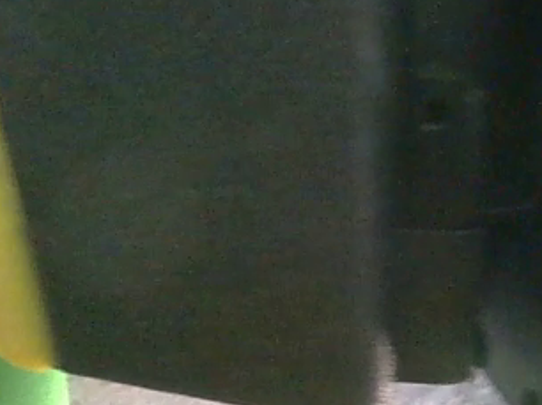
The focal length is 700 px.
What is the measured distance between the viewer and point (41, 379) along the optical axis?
111 mm

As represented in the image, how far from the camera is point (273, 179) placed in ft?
0.183

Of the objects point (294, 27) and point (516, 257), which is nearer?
point (294, 27)

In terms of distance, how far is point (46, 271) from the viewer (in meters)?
0.064

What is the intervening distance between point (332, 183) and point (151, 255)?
17 mm

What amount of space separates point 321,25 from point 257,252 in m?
0.020

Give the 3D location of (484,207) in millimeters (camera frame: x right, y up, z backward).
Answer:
(22, -1, -72)

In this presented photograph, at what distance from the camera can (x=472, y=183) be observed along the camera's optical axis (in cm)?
6.9

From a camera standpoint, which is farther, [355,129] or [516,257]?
[516,257]

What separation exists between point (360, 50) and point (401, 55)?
0.052 feet

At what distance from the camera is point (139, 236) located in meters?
0.061

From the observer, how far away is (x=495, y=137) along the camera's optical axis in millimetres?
68

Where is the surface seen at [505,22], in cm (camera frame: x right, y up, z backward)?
(2.1, 1.6, -6.4)

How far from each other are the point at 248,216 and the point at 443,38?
0.98 inches

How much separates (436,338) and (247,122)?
37 millimetres

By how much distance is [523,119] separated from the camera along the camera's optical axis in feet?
0.218

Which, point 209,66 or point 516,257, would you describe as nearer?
point 209,66

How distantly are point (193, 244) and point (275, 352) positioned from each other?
1.3 centimetres

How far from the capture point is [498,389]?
0.080 m

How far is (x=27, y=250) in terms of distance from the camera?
0.207 ft

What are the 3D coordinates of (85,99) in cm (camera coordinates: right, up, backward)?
(-1.4, 0.8, -5.6)
